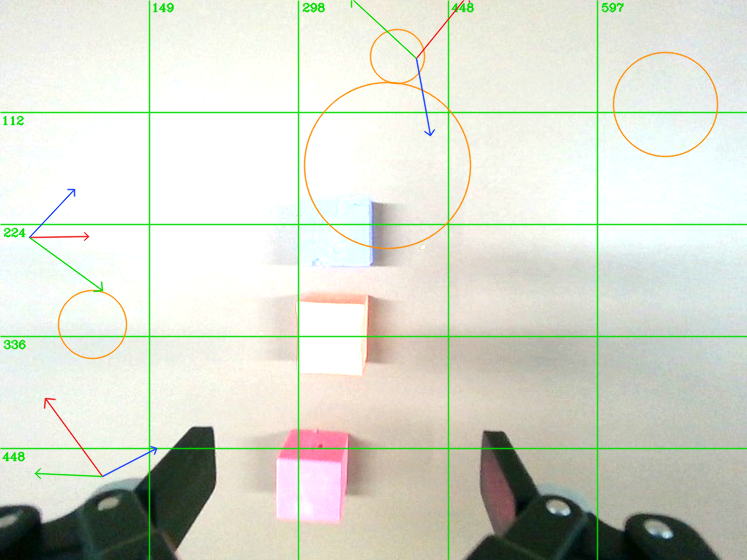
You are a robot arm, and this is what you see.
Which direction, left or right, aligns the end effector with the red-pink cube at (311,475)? Left
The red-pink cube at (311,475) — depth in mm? 416 millimetres
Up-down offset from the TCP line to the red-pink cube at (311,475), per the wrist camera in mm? Down: 135 millimetres
